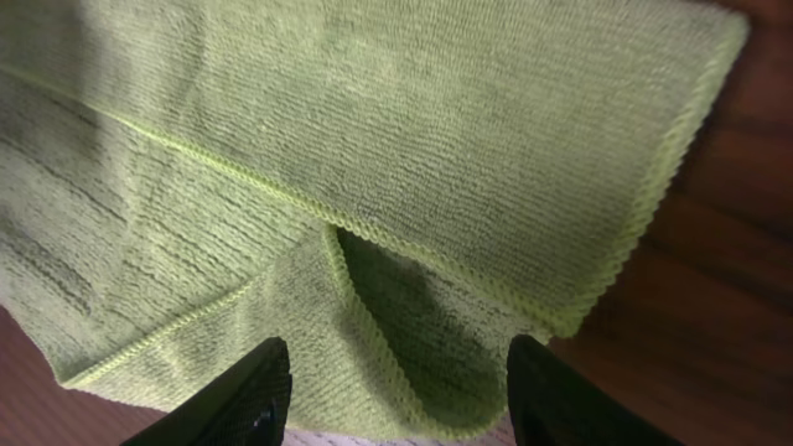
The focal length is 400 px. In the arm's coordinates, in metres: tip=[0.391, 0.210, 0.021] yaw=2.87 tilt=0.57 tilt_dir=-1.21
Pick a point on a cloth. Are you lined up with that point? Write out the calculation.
Cloth: pixel (353, 177)
Going straight down, the gripper lands at: (427, 337)
Offset right in the picture: about -0.024 m
Offset up in the picture: about 0.049 m
Picture right, in the arm's axes = (cos(yaw), sin(yaw)) = (cos(2.87), sin(2.87)) = (-0.963, 0.268)
Picture up, in the arm's axes = (-sin(yaw), cos(yaw)) = (-0.268, -0.963)
Move = offset right * picture right + offset up * picture up = -0.024 * (-0.963, 0.268) + 0.049 * (-0.268, -0.963) = (0.010, -0.054) m
Goal = tip + move = (0.391, 0.210) + (0.010, -0.054) = (0.401, 0.156) m
Distance to move = sqrt(0.010^2 + (-0.054)^2) = 0.055 m
Lined up (within 0.02 m)? 0.055 >= 0.02, so no
